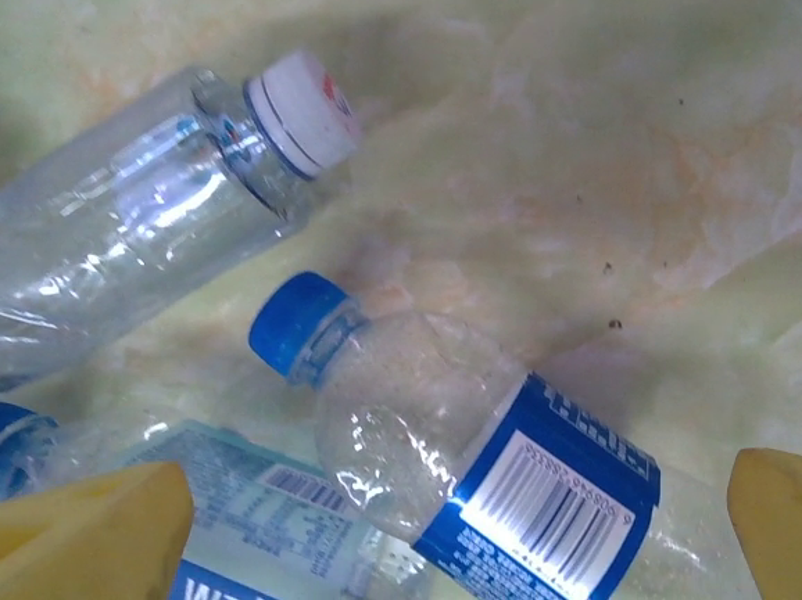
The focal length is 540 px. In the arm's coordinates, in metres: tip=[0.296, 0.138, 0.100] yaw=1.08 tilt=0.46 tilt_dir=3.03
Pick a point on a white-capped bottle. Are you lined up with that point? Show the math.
White-capped bottle: pixel (192, 180)
Where the gripper would land: (482, 426)
Offset right in the picture ~ -0.075 m
Offset up in the picture ~ 0.061 m
Picture right, in the arm's axes = (cos(yaw), sin(yaw)) = (cos(1.08), sin(1.08)) = (0.471, 0.882)
Picture up, in the arm's axes = (-sin(yaw), cos(yaw)) = (-0.882, 0.471)
Move = offset right * picture right + offset up * picture up = -0.075 * (0.471, 0.882) + 0.061 * (-0.882, 0.471) = (-0.089, -0.037) m
Goal = tip + move = (0.296, 0.138) + (-0.089, -0.037) = (0.207, 0.101) m
Distance to move = sqrt((-0.089)**2 + (-0.037)**2) = 0.096 m
Lined up (within 0.02 m)? 0.096 >= 0.02, so no
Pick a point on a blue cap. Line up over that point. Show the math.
Blue cap: pixel (300, 305)
Where the gripper would land: (482, 426)
Offset right in the picture ~ -0.052 m
Offset up in the picture ~ 0.028 m
Picture right, in the arm's axes = (cos(yaw), sin(yaw)) = (cos(1.08), sin(1.08)) = (0.471, 0.882)
Picture up, in the arm's axes = (-sin(yaw), cos(yaw)) = (-0.882, 0.471)
Move = offset right * picture right + offset up * picture up = -0.052 * (0.471, 0.882) + 0.028 * (-0.882, 0.471) = (-0.049, -0.033) m
Goal = tip + move = (0.296, 0.138) + (-0.049, -0.033) = (0.247, 0.105) m
Distance to move = sqrt((-0.049)**2 + (-0.033)**2) = 0.059 m
Lined up already (within 0.02 m)? 0.059 >= 0.02, so no
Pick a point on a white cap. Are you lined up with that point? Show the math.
White cap: pixel (300, 107)
Where the gripper would land: (482, 426)
Offset right in the picture ~ -0.047 m
Offset up in the picture ~ 0.080 m
Picture right, in the arm's axes = (cos(yaw), sin(yaw)) = (cos(1.08), sin(1.08)) = (0.471, 0.882)
Picture up, in the arm's axes = (-sin(yaw), cos(yaw)) = (-0.882, 0.471)
Move = offset right * picture right + offset up * picture up = -0.047 * (0.471, 0.882) + 0.080 * (-0.882, 0.471) = (-0.093, -0.004) m
Goal = tip + move = (0.296, 0.138) + (-0.093, -0.004) = (0.203, 0.134) m
Distance to move = sqrt((-0.093)**2 + (-0.004)**2) = 0.093 m
Lined up (within 0.02 m)? 0.093 >= 0.02, so no
